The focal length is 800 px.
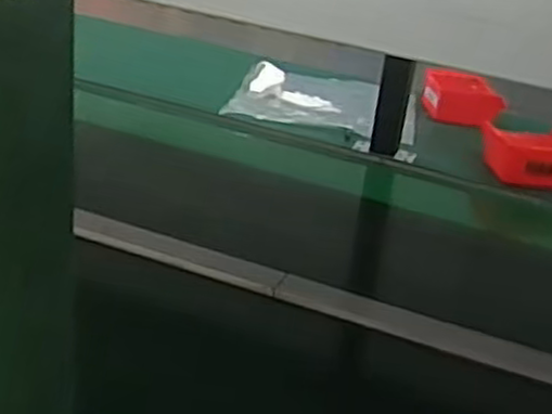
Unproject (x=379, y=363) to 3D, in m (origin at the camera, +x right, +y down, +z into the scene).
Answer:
(0.163, 0.247, 1.257)

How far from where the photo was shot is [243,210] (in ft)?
5.122

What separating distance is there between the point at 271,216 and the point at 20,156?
1136 millimetres

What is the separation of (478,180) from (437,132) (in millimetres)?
157

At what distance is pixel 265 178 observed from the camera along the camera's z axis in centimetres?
151.1

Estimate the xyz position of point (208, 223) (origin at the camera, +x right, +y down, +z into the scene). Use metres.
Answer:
(-0.136, 0.034, 1.616)

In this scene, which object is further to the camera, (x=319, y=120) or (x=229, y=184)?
(x=229, y=184)

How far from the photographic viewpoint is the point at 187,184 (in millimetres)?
1619

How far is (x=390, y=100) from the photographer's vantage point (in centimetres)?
123.5

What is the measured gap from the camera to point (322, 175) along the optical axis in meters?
1.406

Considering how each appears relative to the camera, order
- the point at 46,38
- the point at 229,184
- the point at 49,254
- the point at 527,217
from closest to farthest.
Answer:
the point at 46,38 < the point at 49,254 < the point at 527,217 < the point at 229,184

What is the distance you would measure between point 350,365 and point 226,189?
1.499 ft

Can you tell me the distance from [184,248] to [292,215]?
0.554m

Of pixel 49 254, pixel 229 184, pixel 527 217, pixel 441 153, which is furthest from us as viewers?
pixel 229 184

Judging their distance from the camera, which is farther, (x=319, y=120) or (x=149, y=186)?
(x=149, y=186)

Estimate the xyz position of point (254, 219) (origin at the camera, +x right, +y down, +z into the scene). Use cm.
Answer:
(-4.2, 2.4, 154.9)

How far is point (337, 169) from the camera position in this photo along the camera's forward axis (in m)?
1.373

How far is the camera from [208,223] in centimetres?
161.6

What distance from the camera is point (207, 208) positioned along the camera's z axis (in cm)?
160.9

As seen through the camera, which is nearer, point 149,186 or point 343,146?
point 343,146

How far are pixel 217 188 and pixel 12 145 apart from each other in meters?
1.197

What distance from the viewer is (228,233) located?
1595 mm

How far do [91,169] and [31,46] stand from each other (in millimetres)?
1348
